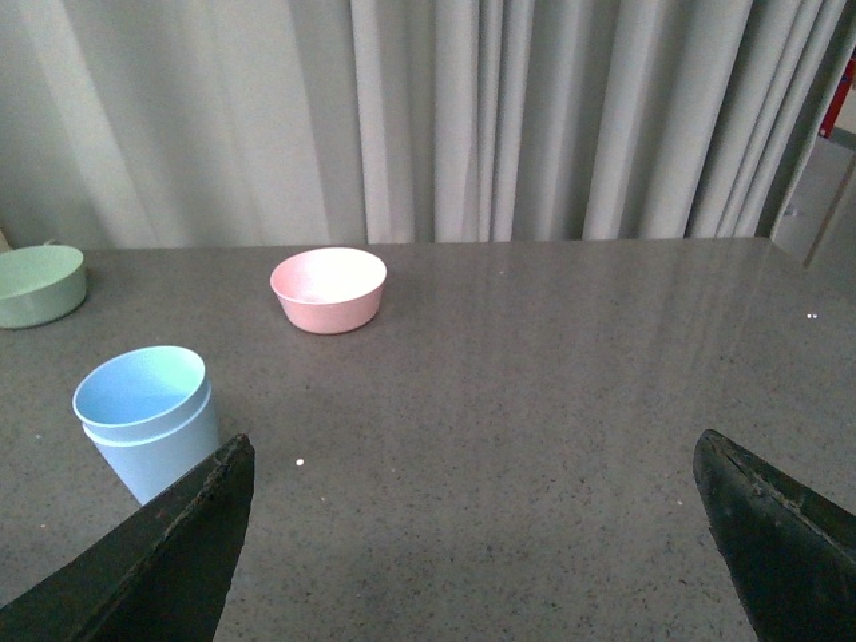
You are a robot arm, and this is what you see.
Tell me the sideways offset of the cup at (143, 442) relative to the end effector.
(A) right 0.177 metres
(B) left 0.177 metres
(B) left 0.177 metres
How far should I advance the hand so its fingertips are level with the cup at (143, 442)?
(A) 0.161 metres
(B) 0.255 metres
(A) 0.161 metres
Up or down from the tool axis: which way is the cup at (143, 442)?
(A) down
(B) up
(A) down
